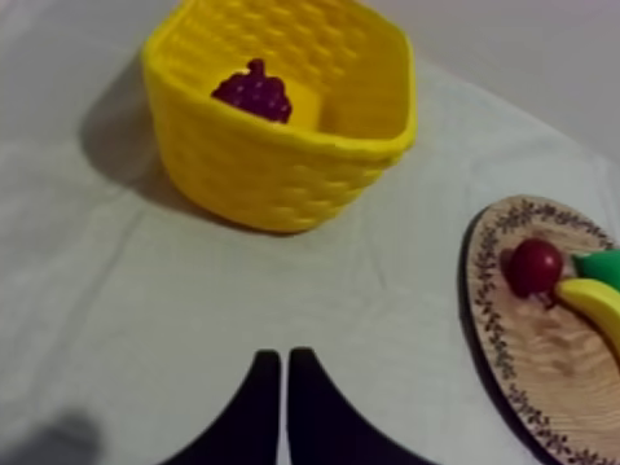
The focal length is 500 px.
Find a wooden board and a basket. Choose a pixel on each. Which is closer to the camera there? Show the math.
Wooden board: at (552, 364), depth ~ 36.9 cm
Basket: at (275, 175), depth ~ 32.5 cm
Comparison: 32.5 < 36.9
Closer: basket
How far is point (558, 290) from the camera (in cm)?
41.8
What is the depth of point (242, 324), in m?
0.332
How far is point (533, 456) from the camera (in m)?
0.313
